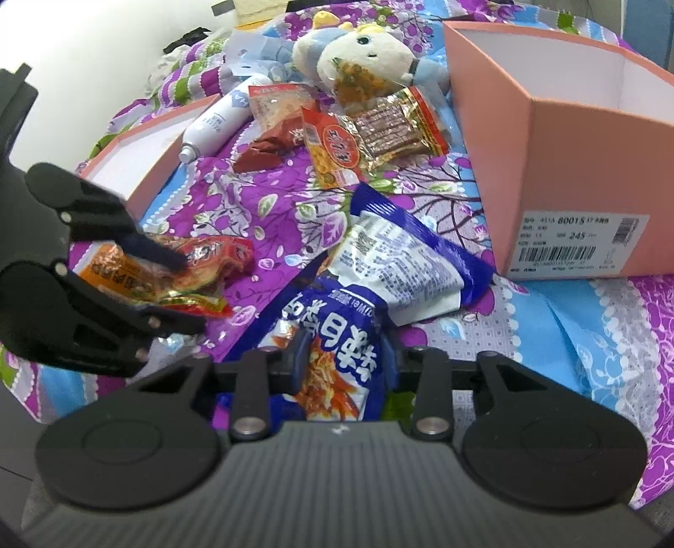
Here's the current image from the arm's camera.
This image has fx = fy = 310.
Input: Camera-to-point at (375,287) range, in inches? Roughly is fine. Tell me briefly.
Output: Looks like 6 inches.
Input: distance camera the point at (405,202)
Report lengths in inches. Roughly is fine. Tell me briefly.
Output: Somewhere near 10 inches.
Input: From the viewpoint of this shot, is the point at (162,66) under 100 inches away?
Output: yes
